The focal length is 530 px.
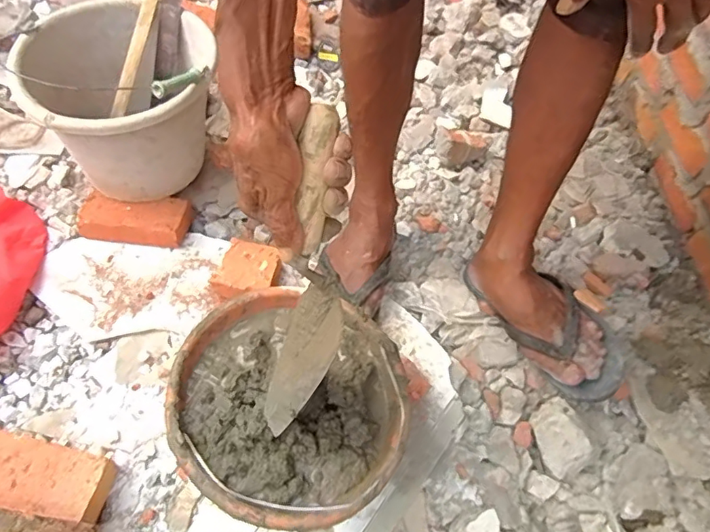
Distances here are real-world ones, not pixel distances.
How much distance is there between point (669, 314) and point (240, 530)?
68.9cm

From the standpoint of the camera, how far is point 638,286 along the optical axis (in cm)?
85.7

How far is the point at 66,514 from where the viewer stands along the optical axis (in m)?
0.56

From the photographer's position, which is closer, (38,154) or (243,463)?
(243,463)

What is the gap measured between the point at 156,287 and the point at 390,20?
48.9 cm

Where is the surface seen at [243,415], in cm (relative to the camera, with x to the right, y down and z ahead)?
(-11.1, 14.8, 51.1)

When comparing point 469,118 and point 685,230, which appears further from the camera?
point 469,118

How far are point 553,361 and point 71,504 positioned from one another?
0.60 meters

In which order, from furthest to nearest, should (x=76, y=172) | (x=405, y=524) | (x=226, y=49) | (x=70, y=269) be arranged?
(x=76, y=172), (x=70, y=269), (x=405, y=524), (x=226, y=49)

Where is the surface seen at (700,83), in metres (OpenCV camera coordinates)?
(0.537, -0.286, 0.874)

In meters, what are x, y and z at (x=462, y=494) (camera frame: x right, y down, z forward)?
(0.130, 0.281, 0.657)

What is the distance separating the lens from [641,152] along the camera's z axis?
1017 mm

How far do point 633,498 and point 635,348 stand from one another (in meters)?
0.22

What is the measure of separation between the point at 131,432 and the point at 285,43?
1.724 ft

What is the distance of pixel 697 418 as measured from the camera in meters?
0.74

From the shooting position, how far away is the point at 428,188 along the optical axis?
0.94 metres

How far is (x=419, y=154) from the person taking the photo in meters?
0.99

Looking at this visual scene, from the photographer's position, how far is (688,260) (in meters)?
0.86

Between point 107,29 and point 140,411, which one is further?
point 107,29

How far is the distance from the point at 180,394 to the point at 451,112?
0.80m

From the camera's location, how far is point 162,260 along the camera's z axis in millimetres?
796

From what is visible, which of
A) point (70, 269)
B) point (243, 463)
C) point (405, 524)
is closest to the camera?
point (243, 463)

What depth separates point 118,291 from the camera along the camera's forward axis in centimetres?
76.3
